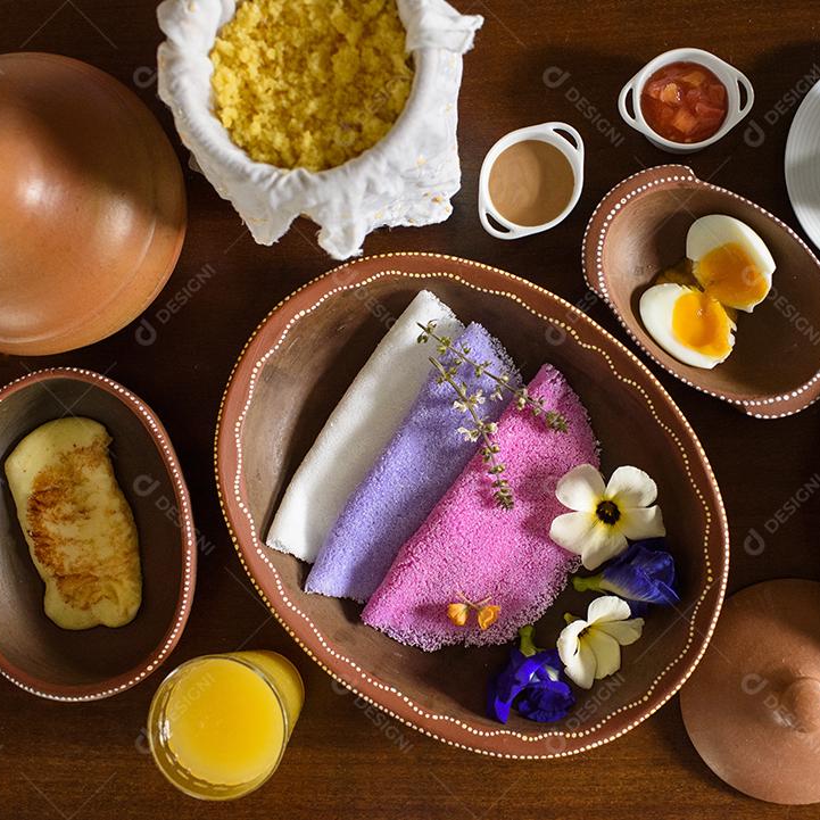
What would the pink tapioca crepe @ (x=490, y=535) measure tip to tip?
18.1 centimeters.

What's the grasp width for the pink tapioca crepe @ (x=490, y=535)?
9.1 centimeters.

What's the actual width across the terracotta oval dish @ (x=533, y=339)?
26.4 centimeters.

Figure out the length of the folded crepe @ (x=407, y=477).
18.6 centimeters.

